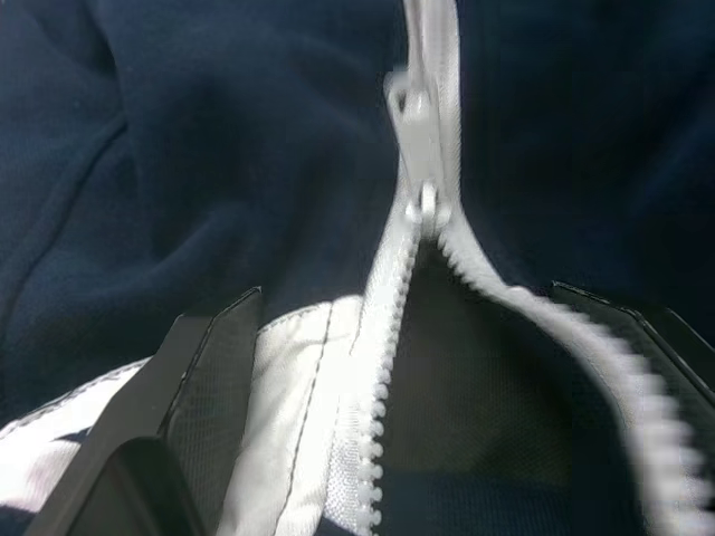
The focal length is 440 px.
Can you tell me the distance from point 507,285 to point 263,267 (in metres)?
0.056

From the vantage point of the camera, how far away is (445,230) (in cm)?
10.3

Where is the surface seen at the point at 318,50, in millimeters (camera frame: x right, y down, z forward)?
(-10, -58, 116)

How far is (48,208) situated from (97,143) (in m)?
0.022

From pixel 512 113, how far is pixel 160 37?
0.092 m

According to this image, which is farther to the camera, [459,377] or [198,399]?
[459,377]

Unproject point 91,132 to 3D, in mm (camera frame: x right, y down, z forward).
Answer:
(-72, -37, 117)

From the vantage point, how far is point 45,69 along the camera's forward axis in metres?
0.130

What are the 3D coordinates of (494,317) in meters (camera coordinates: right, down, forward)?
(0.030, 0.011, 0.096)

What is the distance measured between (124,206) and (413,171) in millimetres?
70

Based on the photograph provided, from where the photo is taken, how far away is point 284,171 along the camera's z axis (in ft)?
0.354

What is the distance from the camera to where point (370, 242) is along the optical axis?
105 millimetres

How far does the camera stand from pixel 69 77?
0.128 m

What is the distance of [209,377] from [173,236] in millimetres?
45

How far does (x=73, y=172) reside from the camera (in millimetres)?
109

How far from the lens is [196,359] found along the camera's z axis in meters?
0.070

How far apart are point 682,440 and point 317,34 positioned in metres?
0.119

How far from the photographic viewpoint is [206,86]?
4.21 inches

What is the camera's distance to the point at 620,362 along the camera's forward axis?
0.071 meters
